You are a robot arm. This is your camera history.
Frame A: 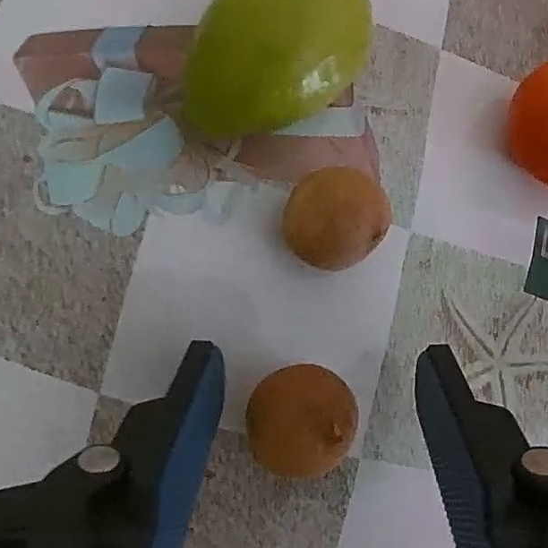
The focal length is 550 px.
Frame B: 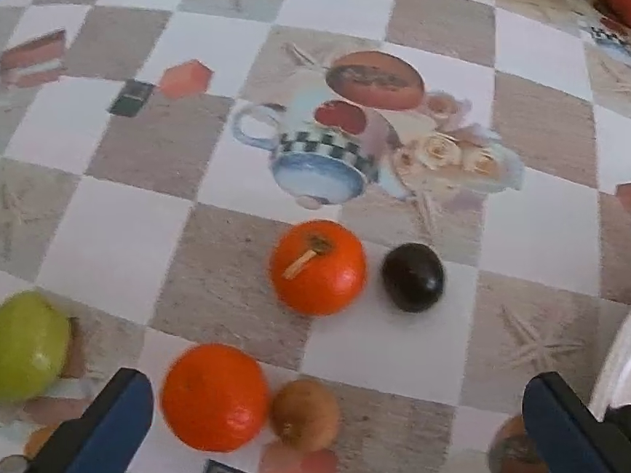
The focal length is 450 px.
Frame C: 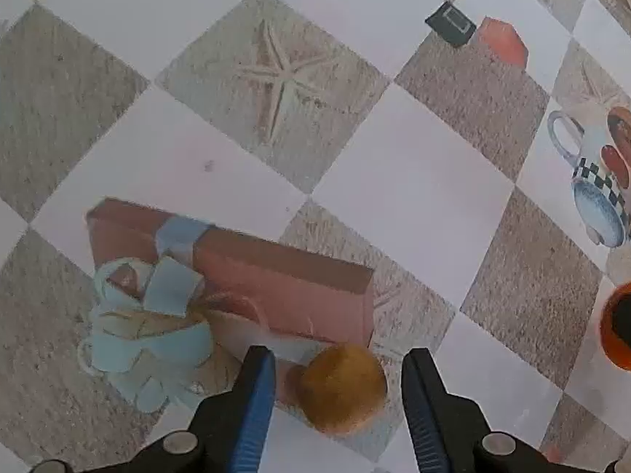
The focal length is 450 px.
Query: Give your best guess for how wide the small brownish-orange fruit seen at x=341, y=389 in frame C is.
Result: 2.7 cm.
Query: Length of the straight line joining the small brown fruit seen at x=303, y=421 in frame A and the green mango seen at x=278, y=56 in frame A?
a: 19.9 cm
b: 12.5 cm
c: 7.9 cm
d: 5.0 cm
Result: c: 7.9 cm
